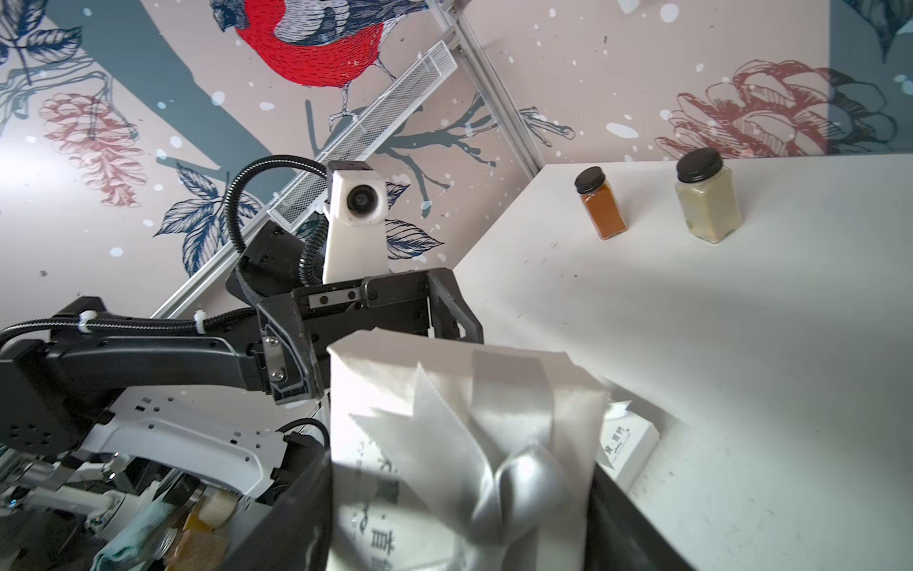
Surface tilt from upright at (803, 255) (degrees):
90°
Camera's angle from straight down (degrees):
60°
